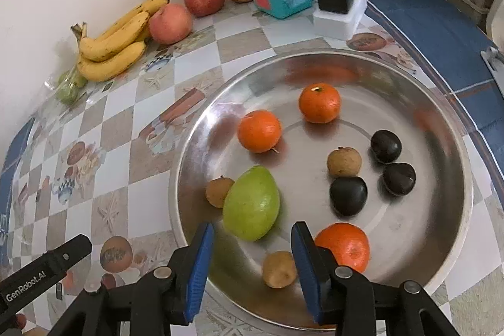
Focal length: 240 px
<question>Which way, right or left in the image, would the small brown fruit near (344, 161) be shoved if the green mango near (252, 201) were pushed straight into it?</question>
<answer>right</answer>
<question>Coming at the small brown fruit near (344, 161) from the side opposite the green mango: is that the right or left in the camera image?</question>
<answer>right</answer>
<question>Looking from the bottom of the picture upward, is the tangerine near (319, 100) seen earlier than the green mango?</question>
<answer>no</answer>
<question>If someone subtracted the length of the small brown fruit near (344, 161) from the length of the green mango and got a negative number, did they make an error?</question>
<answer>yes</answer>
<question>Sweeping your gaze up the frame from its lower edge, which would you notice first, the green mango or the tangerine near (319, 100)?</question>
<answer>the green mango</answer>
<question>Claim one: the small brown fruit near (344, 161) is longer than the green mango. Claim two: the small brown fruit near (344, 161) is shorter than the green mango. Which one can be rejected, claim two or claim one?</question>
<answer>claim one</answer>
